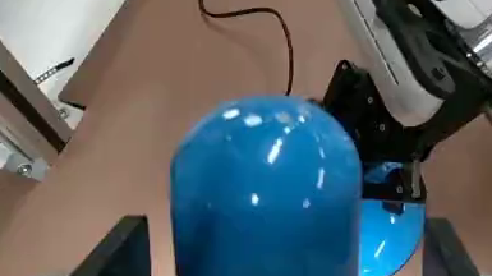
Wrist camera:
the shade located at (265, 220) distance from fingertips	4.0 cm
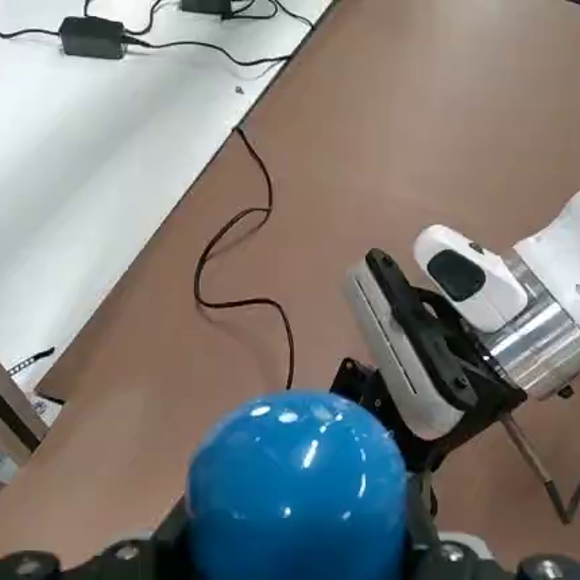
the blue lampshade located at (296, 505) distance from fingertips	5.0 cm
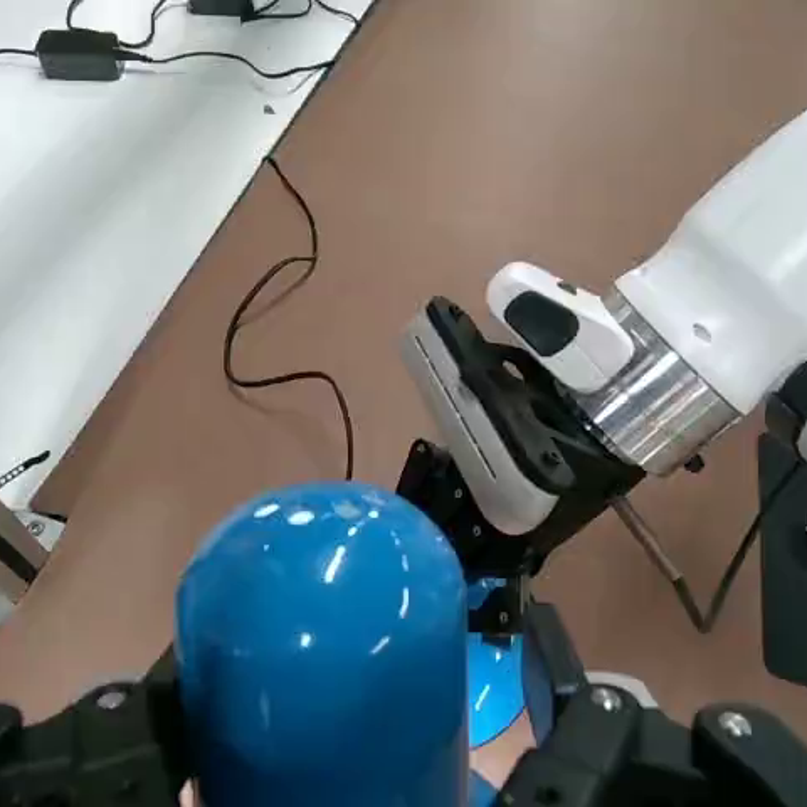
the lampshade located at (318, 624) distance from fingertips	5.4 cm
